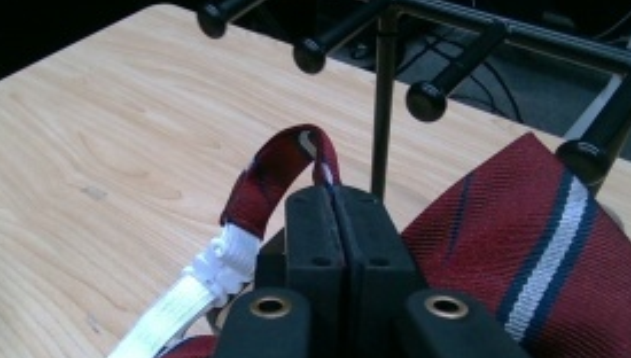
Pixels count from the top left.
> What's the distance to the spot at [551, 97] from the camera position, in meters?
1.550 meters from the camera.
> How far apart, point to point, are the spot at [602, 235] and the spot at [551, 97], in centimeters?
The distance is about 161.6 centimeters.
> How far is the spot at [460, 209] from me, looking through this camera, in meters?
It's 0.108 meters away.
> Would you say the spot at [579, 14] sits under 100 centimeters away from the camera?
No
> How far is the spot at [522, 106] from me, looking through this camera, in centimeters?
Estimated at 151.7 centimeters.
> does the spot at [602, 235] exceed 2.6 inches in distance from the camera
Yes
